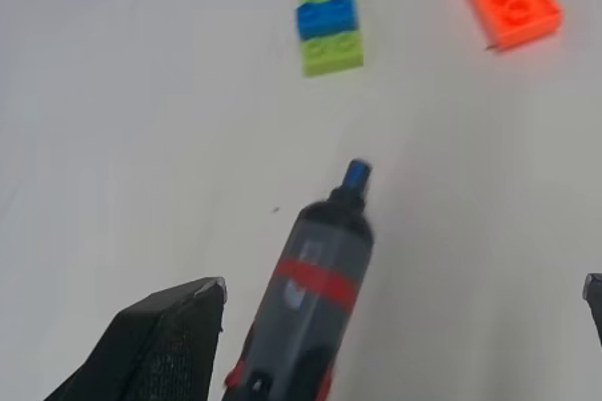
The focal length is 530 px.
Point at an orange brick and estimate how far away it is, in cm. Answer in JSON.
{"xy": [518, 11], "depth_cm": 25.3}
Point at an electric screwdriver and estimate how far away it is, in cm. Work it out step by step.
Location: (279, 383)
Opposite edges: (242, 353), (328, 388)
Apparent size = √((328 − 242)² + (388 − 353)²) = 93 px
Real size ≈ 3.2 cm
Depth = focal length × real size / apparent size = 530 × 3.2 / 93 = 18.2 cm
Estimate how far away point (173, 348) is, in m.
0.077
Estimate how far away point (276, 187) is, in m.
0.249
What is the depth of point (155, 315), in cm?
7.6
